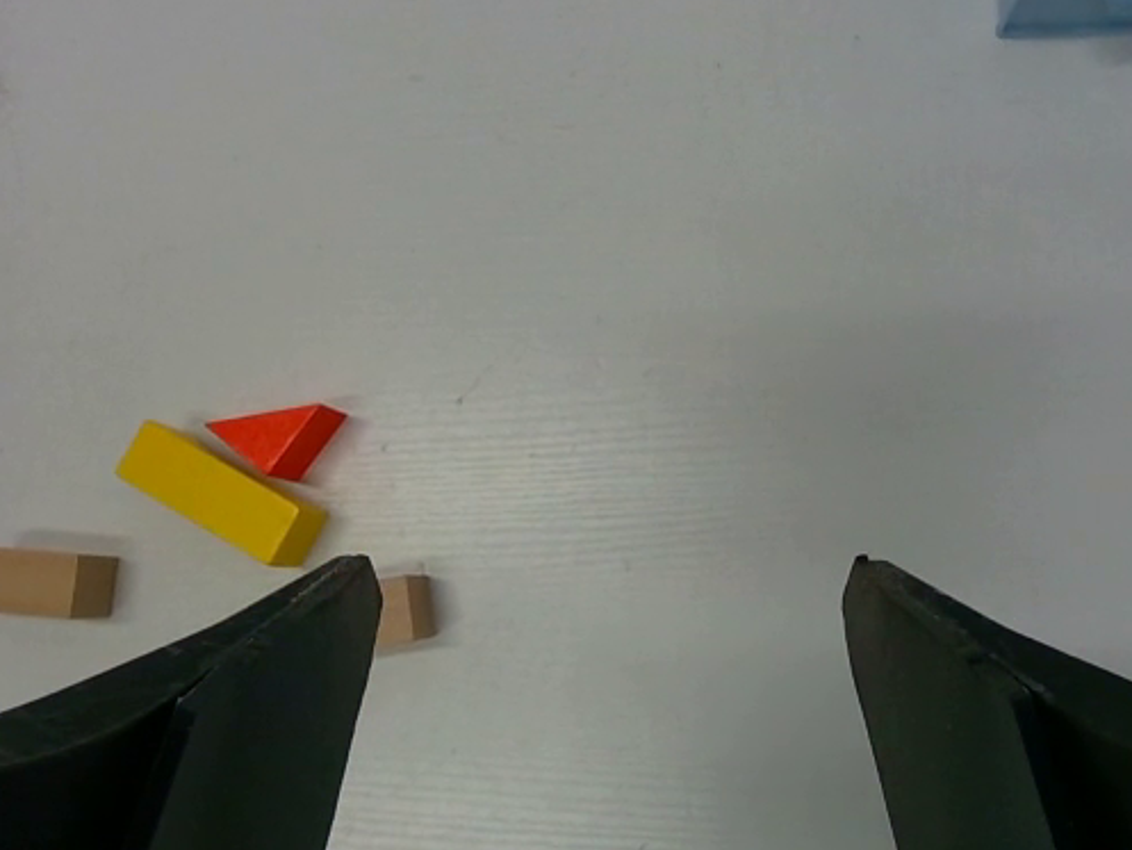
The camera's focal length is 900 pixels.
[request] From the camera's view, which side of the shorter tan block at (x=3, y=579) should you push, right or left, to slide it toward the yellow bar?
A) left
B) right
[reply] A
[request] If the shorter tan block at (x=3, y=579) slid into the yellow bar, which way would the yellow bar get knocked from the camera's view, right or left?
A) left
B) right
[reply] B
